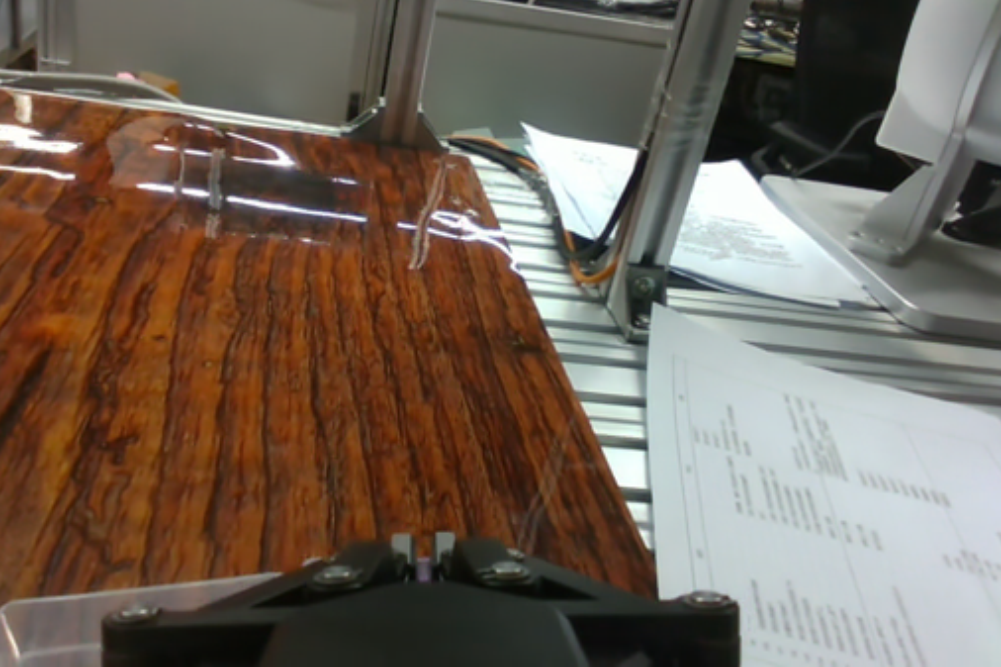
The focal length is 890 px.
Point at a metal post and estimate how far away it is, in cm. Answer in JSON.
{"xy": [691, 95], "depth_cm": 51.2}
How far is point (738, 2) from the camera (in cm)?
49.2
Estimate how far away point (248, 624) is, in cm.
11.3
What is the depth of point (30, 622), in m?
0.280
